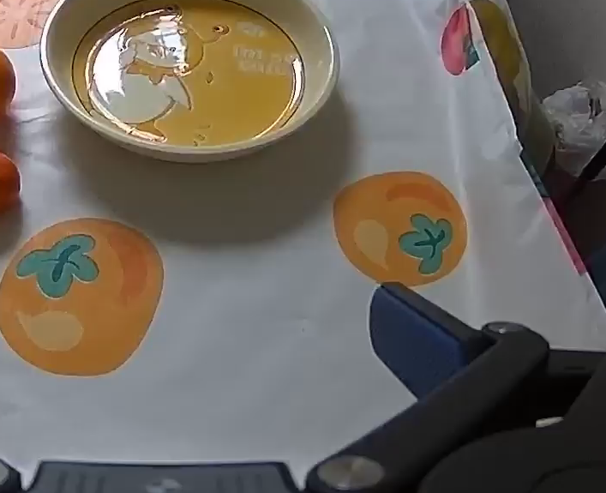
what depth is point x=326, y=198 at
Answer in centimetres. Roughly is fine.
It's 40 cm away.
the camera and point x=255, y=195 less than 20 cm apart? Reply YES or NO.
NO.
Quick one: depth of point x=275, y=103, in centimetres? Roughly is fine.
Roughly 42 cm.
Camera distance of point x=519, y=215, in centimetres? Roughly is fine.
Approximately 36 cm.
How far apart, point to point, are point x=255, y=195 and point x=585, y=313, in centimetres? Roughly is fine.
Looks like 21 cm.
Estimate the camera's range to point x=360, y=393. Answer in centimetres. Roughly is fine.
33 cm from the camera.
